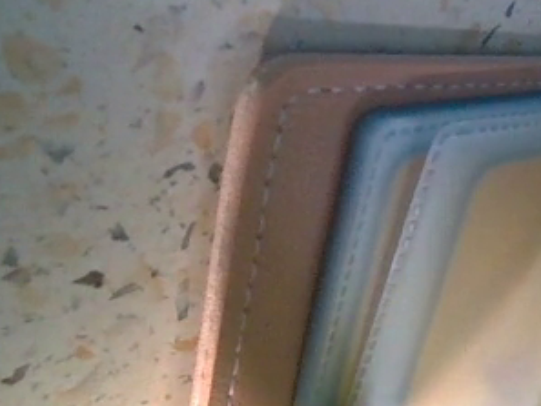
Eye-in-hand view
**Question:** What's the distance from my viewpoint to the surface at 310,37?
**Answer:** about 2.7 in

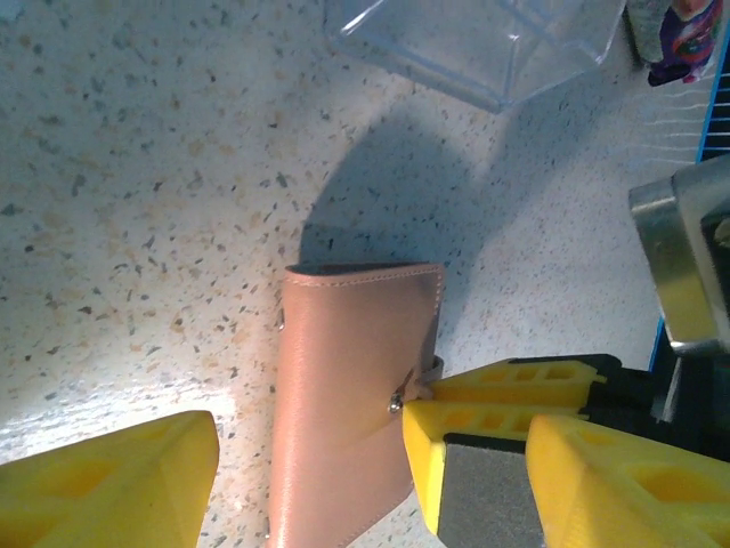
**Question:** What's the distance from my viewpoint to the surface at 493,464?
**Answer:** about 4.6 in

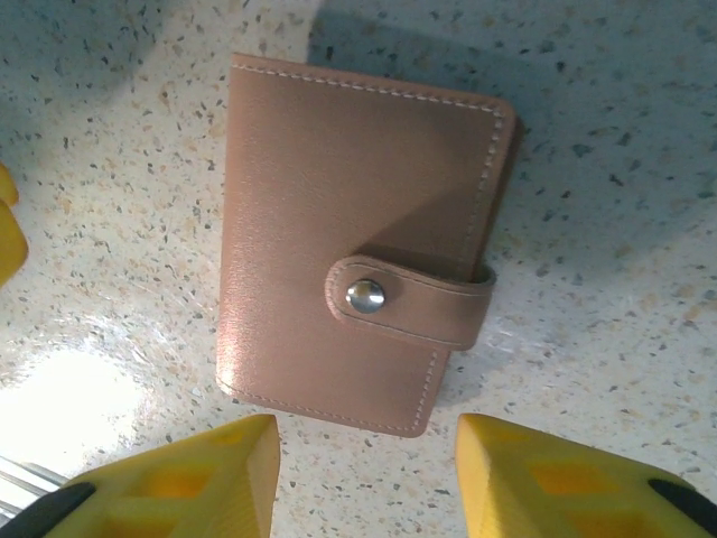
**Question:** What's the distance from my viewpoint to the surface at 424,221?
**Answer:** about 4.4 in

